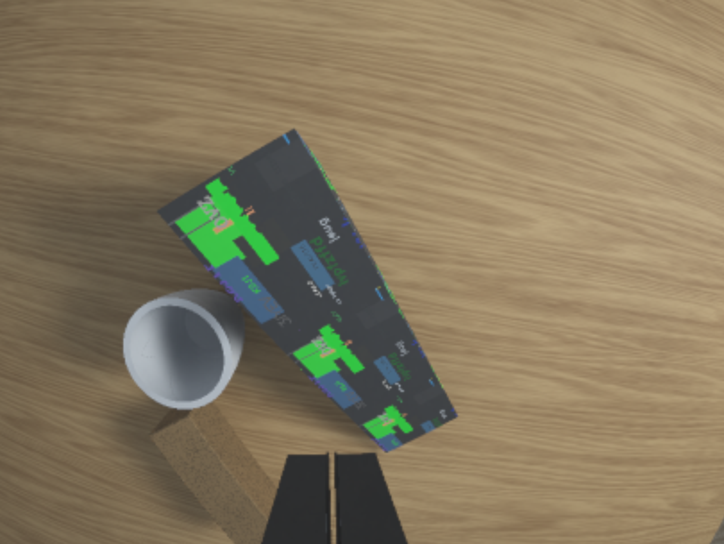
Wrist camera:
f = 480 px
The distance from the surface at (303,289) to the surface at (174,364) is 0.102 m.
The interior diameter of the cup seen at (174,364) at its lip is 0.044 m.
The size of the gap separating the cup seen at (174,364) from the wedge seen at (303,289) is 0.021 m.
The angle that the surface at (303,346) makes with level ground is 36 degrees.
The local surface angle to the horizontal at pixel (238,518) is 0 degrees.
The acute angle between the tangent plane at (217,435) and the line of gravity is 1 degree.
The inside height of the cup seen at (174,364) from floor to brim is 0.057 m.
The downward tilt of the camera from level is 82 degrees.
